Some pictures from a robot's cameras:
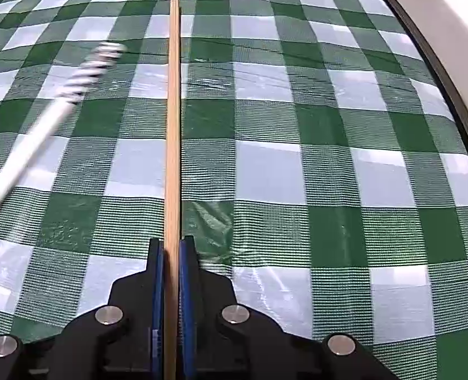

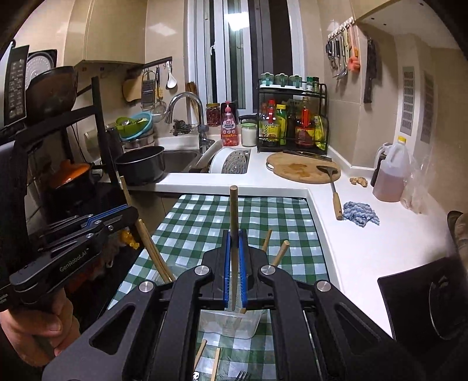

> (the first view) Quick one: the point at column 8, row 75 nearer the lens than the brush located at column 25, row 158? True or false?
false
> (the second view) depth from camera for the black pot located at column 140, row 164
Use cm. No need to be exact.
Roughly 60 centimetres from the viewpoint.
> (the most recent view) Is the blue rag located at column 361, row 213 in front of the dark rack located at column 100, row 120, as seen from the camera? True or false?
true
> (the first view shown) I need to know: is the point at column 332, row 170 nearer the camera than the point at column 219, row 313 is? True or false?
false
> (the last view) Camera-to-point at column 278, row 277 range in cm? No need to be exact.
7 centimetres from the camera.
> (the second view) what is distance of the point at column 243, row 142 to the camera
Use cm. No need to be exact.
Approximately 107 centimetres.
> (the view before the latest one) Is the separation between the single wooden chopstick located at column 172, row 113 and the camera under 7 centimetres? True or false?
false
